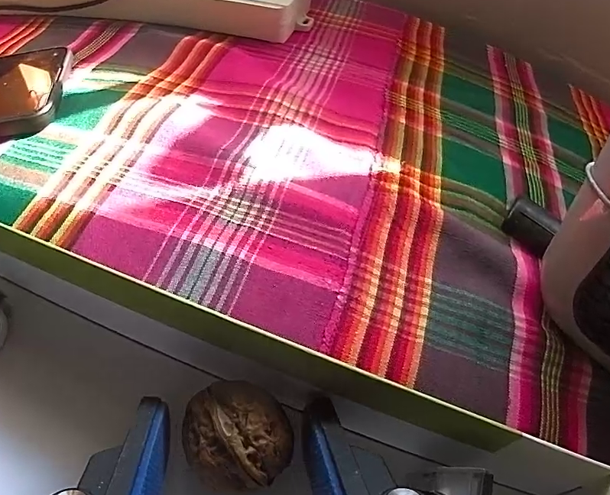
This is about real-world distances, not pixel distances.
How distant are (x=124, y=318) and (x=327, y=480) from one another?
0.074 m

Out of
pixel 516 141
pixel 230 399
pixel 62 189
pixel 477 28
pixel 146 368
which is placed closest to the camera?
pixel 230 399

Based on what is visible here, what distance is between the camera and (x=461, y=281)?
0.176m

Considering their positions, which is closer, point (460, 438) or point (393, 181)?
point (460, 438)

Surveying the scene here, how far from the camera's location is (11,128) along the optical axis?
0.186 meters

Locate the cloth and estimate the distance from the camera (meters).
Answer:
(274, 163), 0.197 meters

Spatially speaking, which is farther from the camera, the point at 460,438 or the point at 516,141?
the point at 516,141

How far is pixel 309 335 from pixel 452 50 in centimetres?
26.3

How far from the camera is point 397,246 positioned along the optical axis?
7.14 inches

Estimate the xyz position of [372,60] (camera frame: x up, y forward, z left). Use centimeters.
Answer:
(11.6, 27.7, -4.5)

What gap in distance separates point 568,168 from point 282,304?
0.202 m

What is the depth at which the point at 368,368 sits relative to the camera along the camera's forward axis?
5.73 inches

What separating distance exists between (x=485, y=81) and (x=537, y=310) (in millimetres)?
183

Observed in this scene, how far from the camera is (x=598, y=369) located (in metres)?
0.158

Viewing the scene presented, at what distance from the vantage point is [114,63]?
0.237m

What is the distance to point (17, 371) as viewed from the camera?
122 millimetres

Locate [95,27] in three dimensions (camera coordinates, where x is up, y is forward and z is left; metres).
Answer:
(0.151, 0.268, 0.133)

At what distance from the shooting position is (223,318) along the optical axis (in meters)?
0.108
